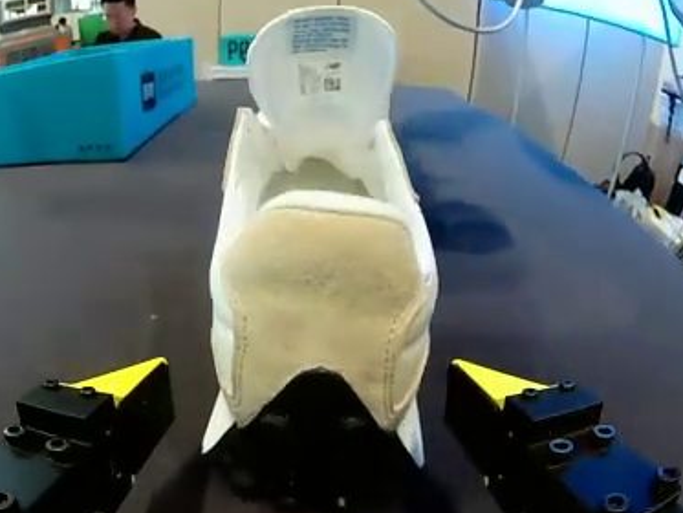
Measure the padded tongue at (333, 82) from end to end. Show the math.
Physical size ≈ 7.4 cm
Opposite edges: (250, 93), (394, 75)
Apparent size = sqrt((394 - 250)^2 + (93 - 75)^2) = 145 px
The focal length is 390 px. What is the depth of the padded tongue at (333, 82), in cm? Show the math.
Depth = focal length * physical size / apparent size = 390 * 7.4 / 145 = 19.9 cm
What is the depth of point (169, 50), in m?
0.569
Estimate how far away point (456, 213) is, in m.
0.354
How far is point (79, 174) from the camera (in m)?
0.409
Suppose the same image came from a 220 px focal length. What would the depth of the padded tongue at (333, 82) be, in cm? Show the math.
Depth = focal length * physical size / apparent size = 220 * 7.4 / 145 = 11.2 cm
